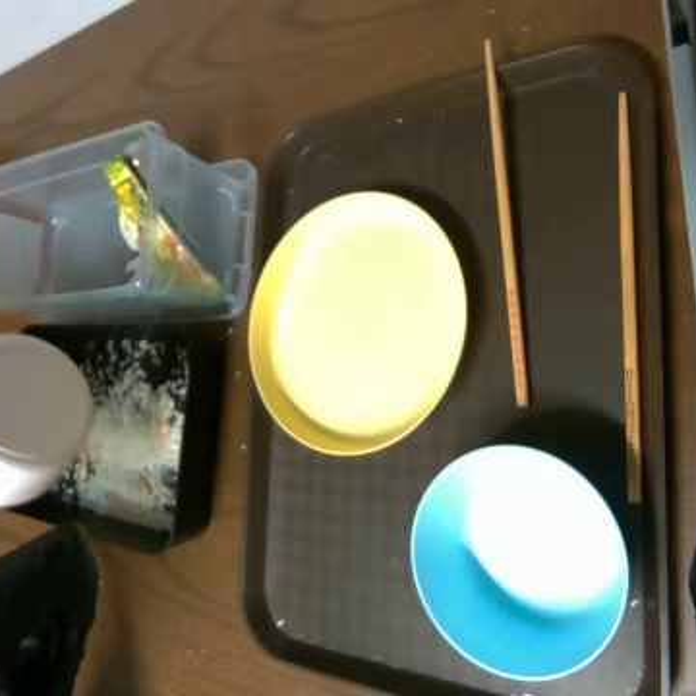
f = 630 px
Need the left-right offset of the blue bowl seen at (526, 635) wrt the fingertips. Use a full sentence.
In the left-right direction, the blue bowl seen at (526, 635) is displaced from the claw by 8.1 centimeters to the right.
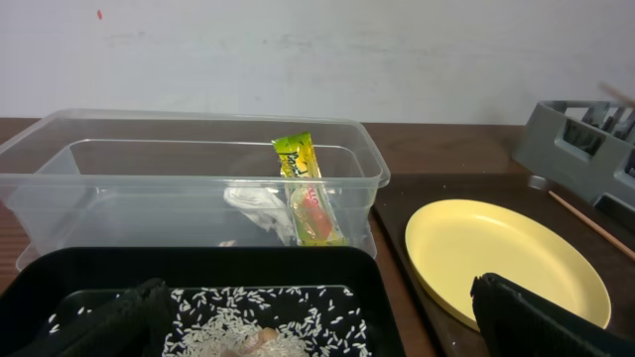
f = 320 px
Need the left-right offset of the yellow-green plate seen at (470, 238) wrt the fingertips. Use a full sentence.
In the left-right direction, the yellow-green plate seen at (470, 238) is displaced from the claw by 17.1 centimeters to the right.
